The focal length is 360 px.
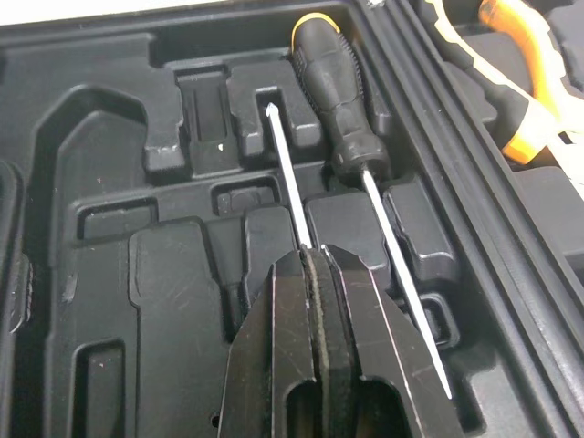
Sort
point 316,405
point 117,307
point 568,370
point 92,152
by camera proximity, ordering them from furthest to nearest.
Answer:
point 92,152 > point 117,307 > point 568,370 > point 316,405

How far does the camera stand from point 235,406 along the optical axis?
0.056m

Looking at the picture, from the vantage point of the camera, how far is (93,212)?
13.0cm

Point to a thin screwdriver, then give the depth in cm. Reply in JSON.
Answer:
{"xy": [286, 172], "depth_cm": 12.7}

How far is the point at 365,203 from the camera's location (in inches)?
4.74

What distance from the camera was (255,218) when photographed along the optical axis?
4.60 inches

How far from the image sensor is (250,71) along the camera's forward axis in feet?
0.490

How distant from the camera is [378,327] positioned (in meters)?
0.066

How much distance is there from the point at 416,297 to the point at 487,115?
76mm

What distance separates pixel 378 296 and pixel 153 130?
104 mm

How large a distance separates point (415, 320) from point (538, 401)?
3.5cm

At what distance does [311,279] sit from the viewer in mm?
82

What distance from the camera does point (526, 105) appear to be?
0.130 m

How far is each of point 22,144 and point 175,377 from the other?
102 millimetres

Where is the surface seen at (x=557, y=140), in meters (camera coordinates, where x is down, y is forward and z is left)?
(-0.029, 0.129, -0.097)

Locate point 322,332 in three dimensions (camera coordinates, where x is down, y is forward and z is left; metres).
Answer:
(0.021, 0.067, -0.006)

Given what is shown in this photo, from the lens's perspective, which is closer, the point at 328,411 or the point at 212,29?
the point at 328,411

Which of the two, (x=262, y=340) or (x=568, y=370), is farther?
(x=568, y=370)
